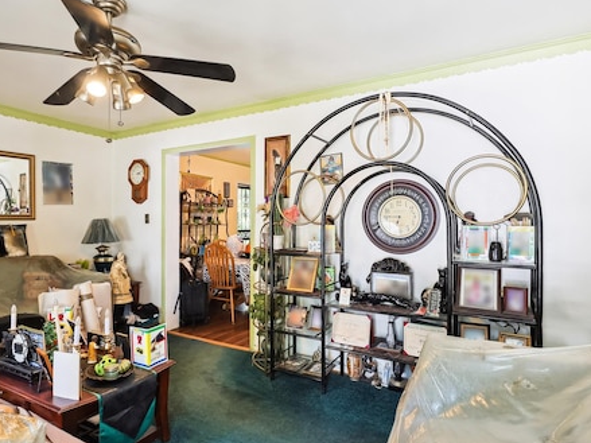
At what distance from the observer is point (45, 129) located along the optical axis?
153 inches

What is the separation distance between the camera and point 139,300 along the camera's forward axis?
4.31 metres

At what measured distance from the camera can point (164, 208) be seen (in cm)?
416

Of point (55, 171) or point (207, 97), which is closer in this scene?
point (207, 97)

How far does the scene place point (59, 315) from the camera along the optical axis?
6.36 ft

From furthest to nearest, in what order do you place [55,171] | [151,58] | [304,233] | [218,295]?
1. [218,295]
2. [55,171]
3. [304,233]
4. [151,58]

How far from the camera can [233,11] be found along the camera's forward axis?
1.97m

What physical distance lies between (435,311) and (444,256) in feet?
1.42

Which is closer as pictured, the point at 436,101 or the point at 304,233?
the point at 436,101

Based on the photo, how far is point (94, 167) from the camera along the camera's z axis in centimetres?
438

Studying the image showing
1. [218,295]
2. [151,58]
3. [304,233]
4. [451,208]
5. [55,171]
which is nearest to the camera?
[151,58]

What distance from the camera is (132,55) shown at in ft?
6.08

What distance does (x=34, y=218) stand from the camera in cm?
379

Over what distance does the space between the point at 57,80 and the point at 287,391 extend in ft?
10.1

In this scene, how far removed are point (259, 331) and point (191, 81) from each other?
2168mm

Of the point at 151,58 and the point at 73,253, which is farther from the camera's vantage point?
the point at 73,253

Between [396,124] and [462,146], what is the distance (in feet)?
1.68

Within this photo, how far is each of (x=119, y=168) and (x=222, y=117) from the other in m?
1.75

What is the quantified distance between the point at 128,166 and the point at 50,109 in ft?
3.34

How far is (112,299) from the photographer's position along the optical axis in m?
3.68

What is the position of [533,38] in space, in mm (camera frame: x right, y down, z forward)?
(1495, -1151, 2332)

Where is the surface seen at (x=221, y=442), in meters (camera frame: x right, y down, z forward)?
(-0.43, 1.29, 2.09)

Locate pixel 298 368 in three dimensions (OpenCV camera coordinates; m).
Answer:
(0.02, 1.21, 2.99)
